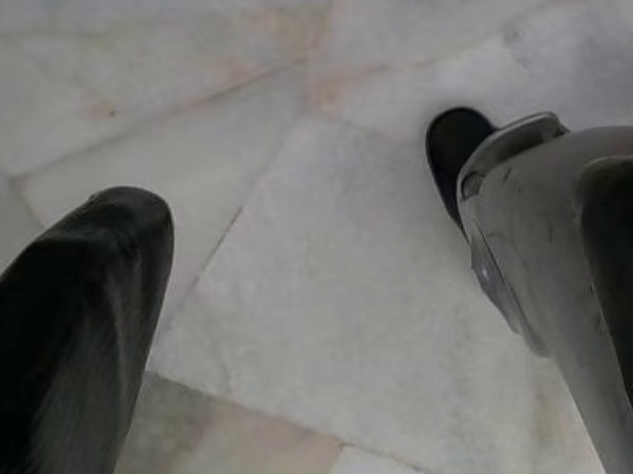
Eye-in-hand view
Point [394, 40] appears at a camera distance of 576 millimetres.
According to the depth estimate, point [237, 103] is 608 millimetres from the camera.
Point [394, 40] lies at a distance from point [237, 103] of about 159 millimetres.
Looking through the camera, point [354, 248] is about 621 millimetres away.
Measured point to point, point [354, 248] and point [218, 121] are 179 millimetres apart.
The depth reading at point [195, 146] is 623 millimetres.
